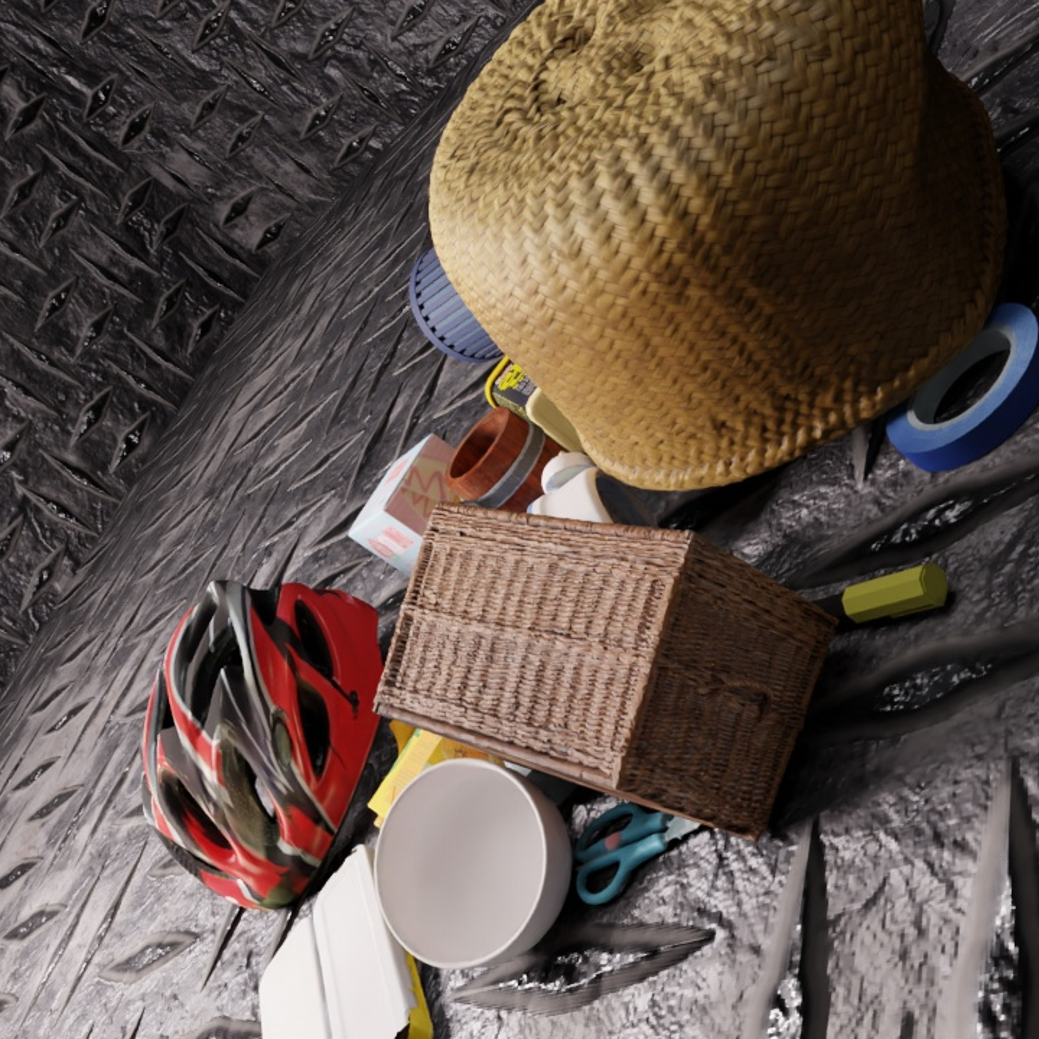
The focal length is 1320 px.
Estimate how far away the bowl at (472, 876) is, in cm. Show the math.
Edges: (467, 758), (467, 969)
Actual span ~ 11.1 cm
Span in the image = 969 - 758 = 211 px
Depth = focal length * actual span / span in the image = 1320 * 11.1 / 211 = 69.4 cm
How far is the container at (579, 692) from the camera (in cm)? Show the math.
Edges: (406, 587), (805, 719)
Actual span ~ 20.2 cm
Span in the image = sqrt((805 - 406)**2 + (719 - 587)**2) = 420 px
Depth = focal length * actual span / span in the image = 1320 * 20.2 / 420 = 63.5 cm
